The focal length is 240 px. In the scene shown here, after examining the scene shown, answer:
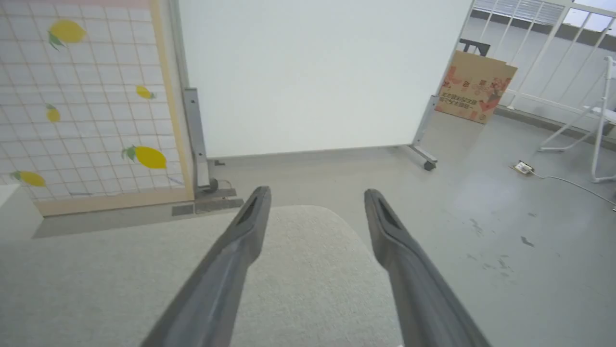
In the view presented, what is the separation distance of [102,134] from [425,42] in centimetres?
123.0

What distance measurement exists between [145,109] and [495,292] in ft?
3.866

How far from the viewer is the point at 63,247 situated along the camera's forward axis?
0.990 ft

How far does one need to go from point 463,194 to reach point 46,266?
1352 millimetres

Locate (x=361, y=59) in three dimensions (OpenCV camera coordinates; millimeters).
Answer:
(220, -462, 969)

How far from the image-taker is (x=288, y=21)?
2.651 feet

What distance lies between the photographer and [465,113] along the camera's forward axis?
1983 mm

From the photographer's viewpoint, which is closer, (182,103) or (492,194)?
(182,103)

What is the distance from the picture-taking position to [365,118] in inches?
45.13

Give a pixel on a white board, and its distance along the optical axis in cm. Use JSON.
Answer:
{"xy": [313, 72], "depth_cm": 93.7}

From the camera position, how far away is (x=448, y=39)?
1036 millimetres

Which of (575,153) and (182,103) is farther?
(575,153)

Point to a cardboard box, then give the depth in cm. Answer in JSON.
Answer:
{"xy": [473, 86], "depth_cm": 186.3}

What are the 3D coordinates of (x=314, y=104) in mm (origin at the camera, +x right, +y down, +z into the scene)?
(30, -287, 1019)

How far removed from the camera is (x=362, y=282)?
0.324 metres

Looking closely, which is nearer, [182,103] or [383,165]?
[182,103]

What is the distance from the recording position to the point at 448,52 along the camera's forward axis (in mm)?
1072

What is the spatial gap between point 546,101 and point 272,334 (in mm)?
2810

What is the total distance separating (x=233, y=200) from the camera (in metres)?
0.911
